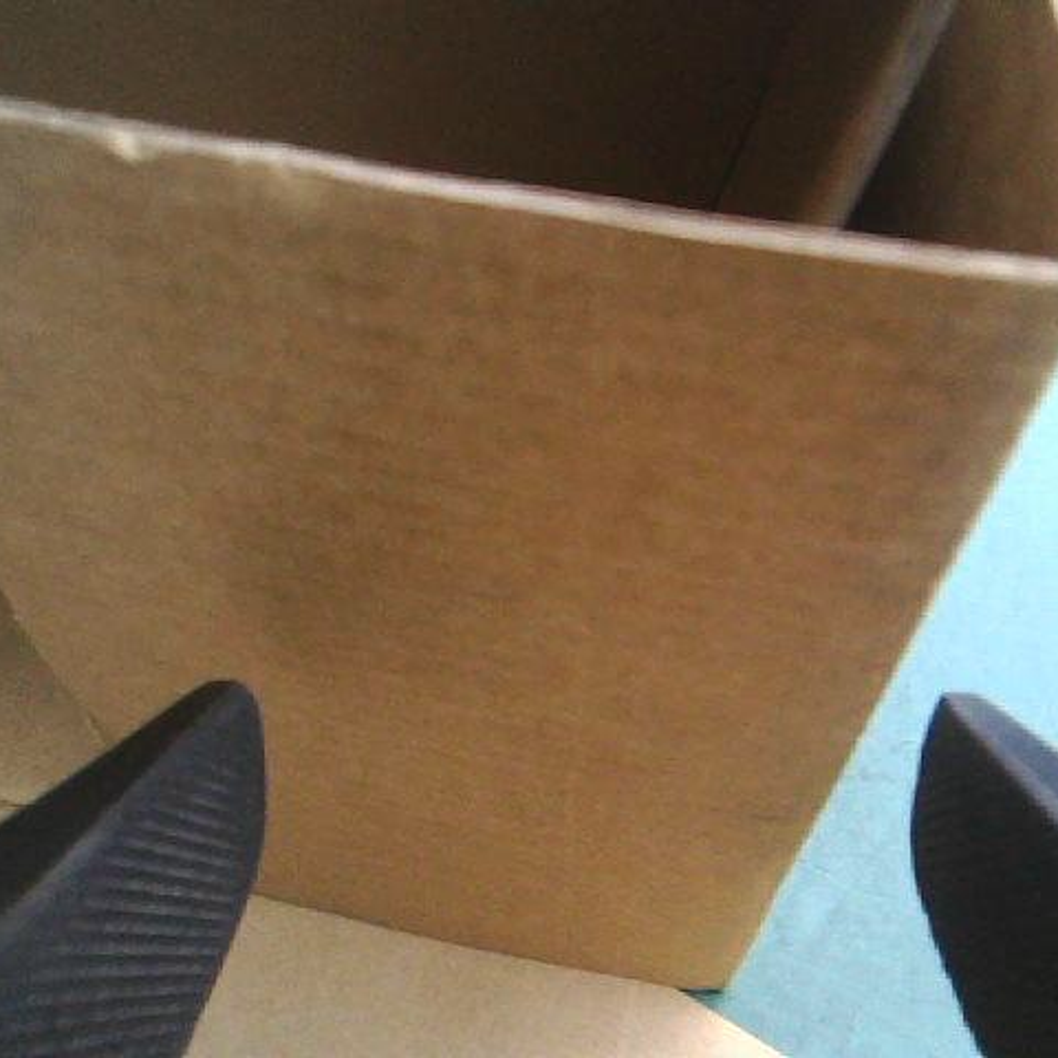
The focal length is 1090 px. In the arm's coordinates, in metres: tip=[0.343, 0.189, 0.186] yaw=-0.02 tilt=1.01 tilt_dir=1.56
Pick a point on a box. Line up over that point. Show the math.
Box: at (433, 375)
Where the gripper would land: (584, 936)
Offset right in the picture ≈ -0.014 m
Offset up in the picture ≈ 0.013 m
Picture right, in the arm's axes = (cos(yaw), sin(yaw)) = (cos(-0.02), sin(-0.02)) = (1.000, -0.020)
Picture up, in the arm's axes = (-sin(yaw), cos(yaw)) = (0.020, 1.000)
Move = offset right * picture right + offset up * picture up = -0.014 * (1.000, -0.020) + 0.013 * (0.020, 1.000) = (-0.014, 0.013) m
Goal = tip + move = (0.343, 0.189) + (-0.014, 0.013) = (0.329, 0.202) m
Length of the move = sqrt((-0.014)^2 + 0.013^2) = 0.019 m
Lined up before moving (within 0.02 m)? 0.019 < 0.02, so yes
